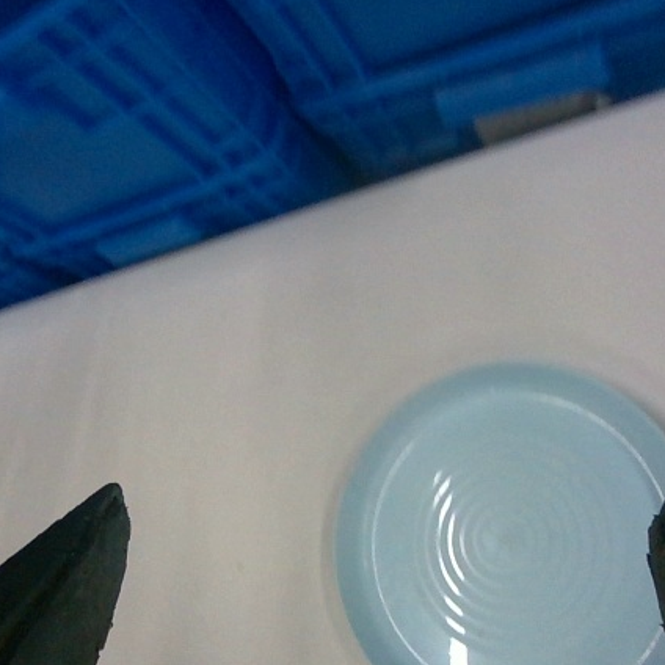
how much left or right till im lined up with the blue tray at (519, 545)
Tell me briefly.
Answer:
Estimate: 3.3 inches right.
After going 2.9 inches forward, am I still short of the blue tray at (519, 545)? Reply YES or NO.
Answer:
YES.
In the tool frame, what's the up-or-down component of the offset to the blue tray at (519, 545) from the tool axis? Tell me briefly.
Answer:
Jog 6.6 inches down.
